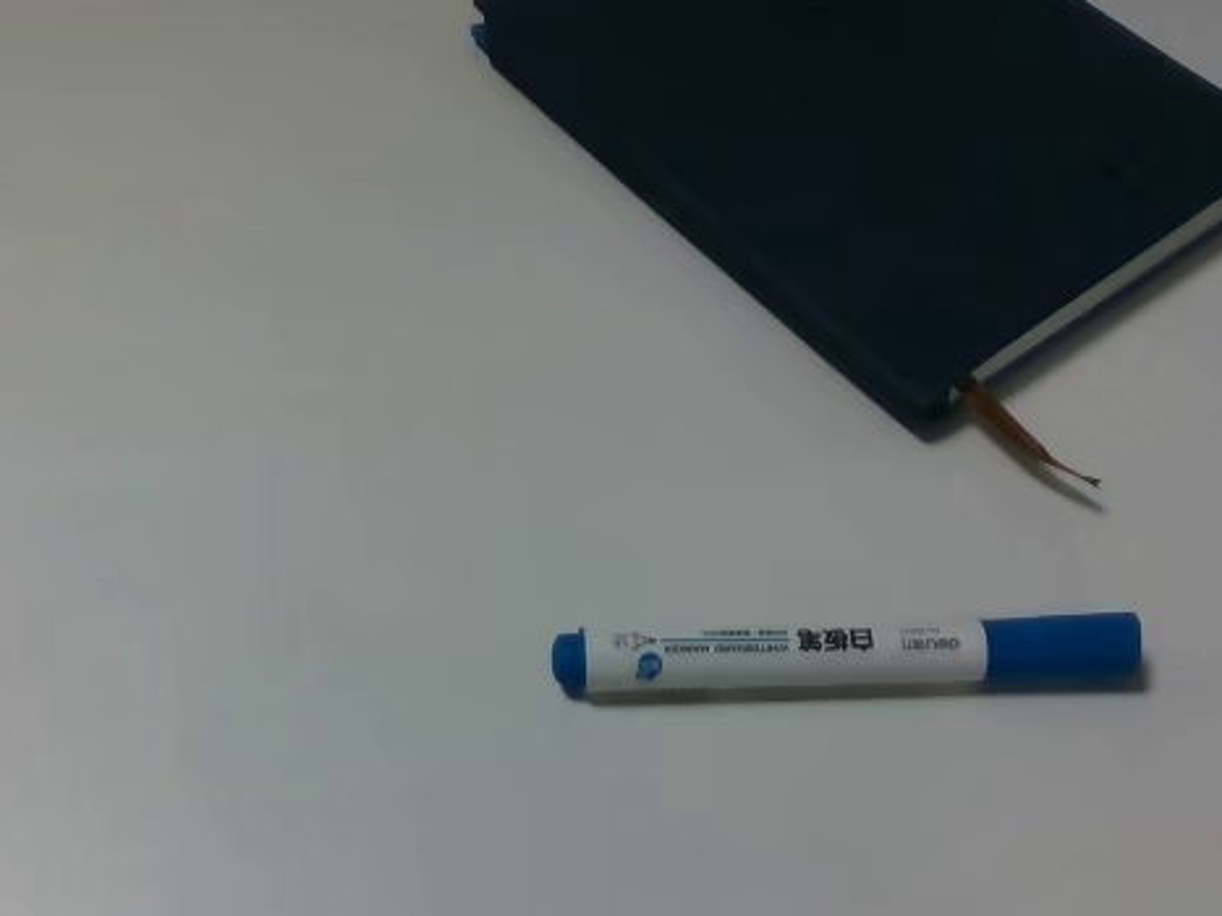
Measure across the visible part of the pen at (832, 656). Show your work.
Physical size: about 14.2 cm
Edge pixels: (553, 665), (1139, 648)
Apparent size = sqrt((1139 - 553)^2 + (665 - 648)^2) = 586 px
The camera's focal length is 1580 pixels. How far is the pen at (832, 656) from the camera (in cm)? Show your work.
Distance = focal length * physical size / apparent size = 1580 * 14.2 / 586 = 38.3 cm
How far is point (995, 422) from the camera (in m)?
0.43
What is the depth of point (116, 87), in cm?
51.6
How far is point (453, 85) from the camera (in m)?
0.52
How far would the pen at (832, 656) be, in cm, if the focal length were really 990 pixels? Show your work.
Distance = focal length * physical size / apparent size = 990 * 14.2 / 586 = 24.0 cm
